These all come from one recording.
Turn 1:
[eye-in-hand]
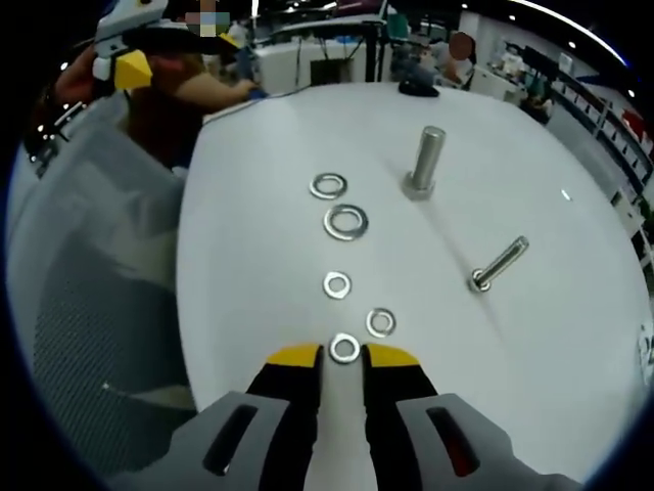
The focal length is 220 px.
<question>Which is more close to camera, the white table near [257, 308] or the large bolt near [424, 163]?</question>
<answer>Going with the white table.</answer>
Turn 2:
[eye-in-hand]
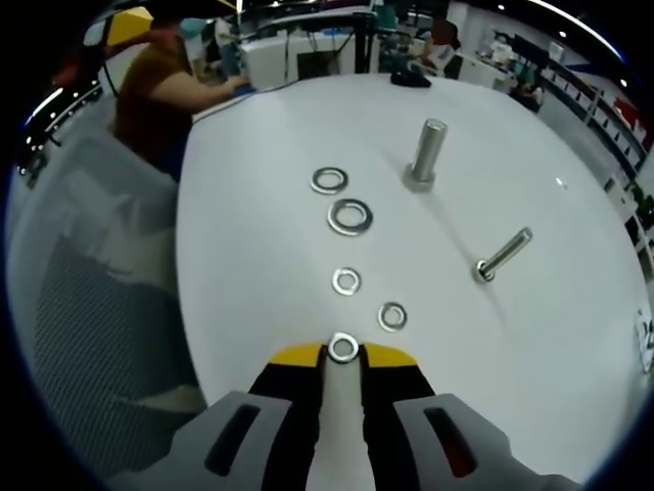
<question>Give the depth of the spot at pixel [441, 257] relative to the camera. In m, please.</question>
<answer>About 0.153 meters from the camera.</answer>
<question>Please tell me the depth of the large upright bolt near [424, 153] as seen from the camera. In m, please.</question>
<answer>Roughly 0.158 meters from the viewpoint.</answer>
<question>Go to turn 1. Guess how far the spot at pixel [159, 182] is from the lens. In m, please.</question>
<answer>Around 0.187 meters.</answer>
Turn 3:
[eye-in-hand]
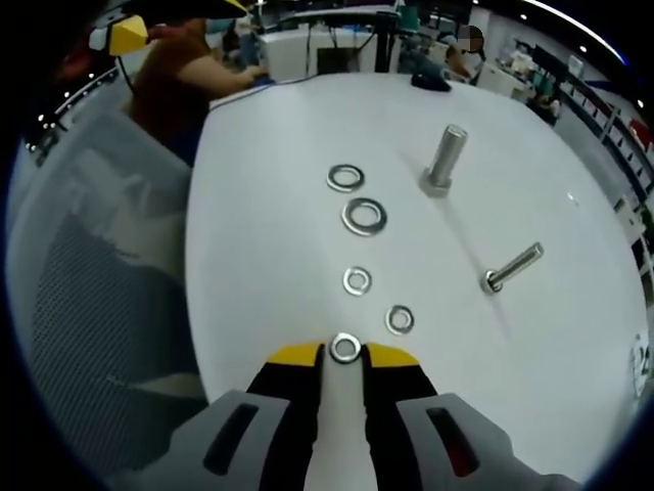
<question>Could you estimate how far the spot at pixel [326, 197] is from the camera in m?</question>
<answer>Looks like 0.179 meters.</answer>
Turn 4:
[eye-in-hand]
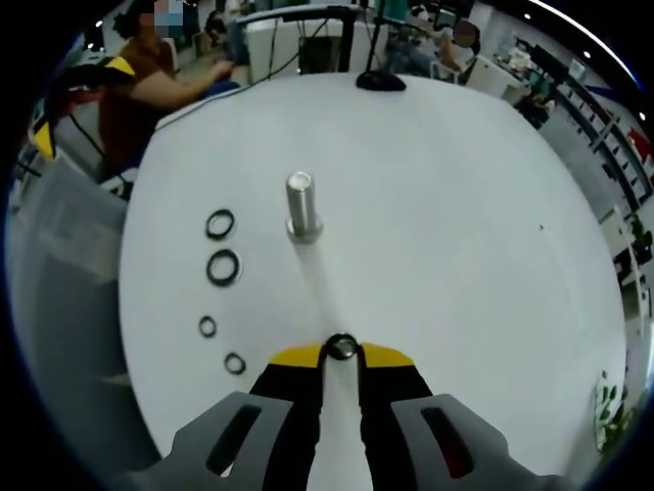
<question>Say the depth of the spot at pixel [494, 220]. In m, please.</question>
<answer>0.224 meters.</answer>
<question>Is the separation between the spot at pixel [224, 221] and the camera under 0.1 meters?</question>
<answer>No</answer>
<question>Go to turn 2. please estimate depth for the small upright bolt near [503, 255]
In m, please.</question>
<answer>About 0.114 meters from the camera.</answer>
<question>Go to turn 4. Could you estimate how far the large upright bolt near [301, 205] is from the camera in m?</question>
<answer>Its depth is about 0.150 meters.</answer>
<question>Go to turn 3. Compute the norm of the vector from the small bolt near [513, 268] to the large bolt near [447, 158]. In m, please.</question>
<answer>Somewhere around 0.101 meters.</answer>
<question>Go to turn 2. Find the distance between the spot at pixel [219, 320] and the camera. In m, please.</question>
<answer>Estimated at 0.130 meters.</answer>
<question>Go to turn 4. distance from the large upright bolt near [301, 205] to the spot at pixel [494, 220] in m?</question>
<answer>Estimated: 0.241 meters.</answer>
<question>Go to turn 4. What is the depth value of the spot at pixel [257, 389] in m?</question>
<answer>0.064 meters, roughly.</answer>
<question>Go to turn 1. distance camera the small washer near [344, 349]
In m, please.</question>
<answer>Estimated at 0.123 meters.</answer>
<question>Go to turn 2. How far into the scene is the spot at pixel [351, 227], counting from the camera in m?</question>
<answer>The camera is 0.165 meters from the spot at pixel [351, 227].</answer>
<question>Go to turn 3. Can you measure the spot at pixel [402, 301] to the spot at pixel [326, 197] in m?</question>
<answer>Approximately 0.103 meters.</answer>
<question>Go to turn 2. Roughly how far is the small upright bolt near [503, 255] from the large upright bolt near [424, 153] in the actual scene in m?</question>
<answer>It's about 0.102 meters.</answer>
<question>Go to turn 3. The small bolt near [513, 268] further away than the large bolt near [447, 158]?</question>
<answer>No</answer>
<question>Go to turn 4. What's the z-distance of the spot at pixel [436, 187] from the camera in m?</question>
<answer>0.235 meters, roughly.</answer>
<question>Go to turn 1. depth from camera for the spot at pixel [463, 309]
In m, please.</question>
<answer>It's about 0.132 meters away.</answer>
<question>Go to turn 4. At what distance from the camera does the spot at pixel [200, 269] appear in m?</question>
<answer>The spot at pixel [200, 269] sits about 0.174 meters away.</answer>
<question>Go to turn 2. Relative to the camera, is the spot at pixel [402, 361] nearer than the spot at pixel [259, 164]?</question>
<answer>Yes</answer>
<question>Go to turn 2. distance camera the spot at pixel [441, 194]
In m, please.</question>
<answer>Maybe 0.186 meters.</answer>
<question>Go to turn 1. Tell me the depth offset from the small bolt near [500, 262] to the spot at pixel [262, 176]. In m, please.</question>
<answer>by 0.100 meters</answer>
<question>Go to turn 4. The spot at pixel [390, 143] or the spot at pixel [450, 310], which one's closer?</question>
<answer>The spot at pixel [450, 310] is nearer.</answer>
